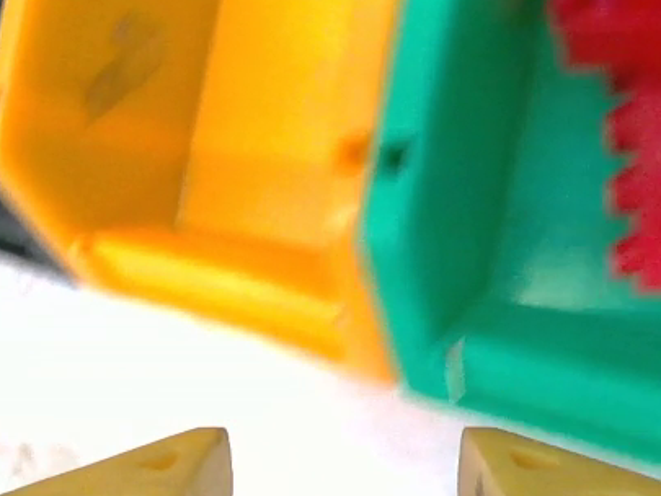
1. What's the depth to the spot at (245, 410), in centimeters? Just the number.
23.3
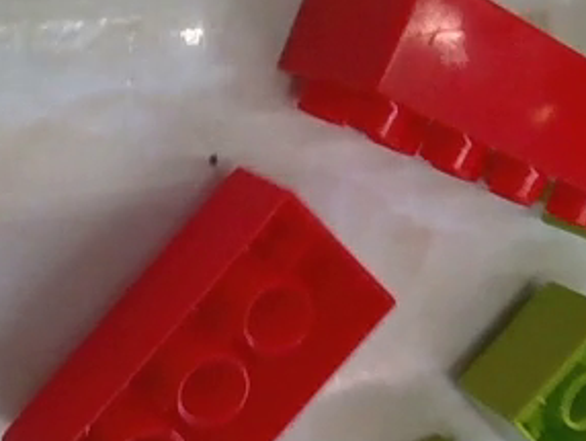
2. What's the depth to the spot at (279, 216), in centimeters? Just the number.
12.8
